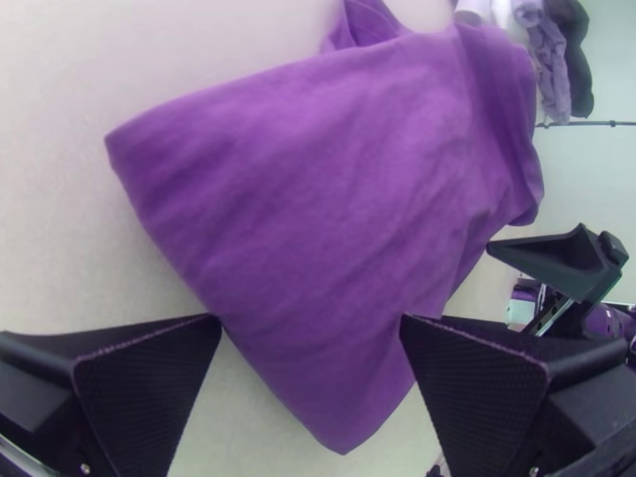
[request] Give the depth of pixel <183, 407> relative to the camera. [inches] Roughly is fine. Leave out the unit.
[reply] 3
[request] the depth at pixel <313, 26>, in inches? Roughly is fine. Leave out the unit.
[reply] 6
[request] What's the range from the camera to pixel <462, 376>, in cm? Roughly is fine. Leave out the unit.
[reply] 7
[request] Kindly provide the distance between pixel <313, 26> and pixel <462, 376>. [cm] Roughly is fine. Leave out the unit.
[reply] 18
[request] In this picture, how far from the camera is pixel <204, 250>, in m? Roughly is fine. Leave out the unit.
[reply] 0.08
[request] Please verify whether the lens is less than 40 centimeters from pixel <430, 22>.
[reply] Yes
